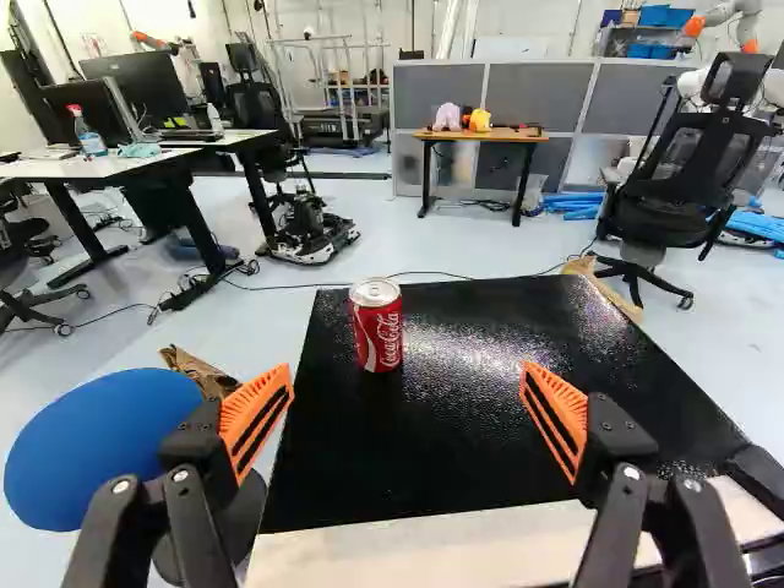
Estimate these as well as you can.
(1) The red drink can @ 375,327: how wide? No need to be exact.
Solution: approx. 5 centimeters
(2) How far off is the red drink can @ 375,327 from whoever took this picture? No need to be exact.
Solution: approx. 31 centimeters
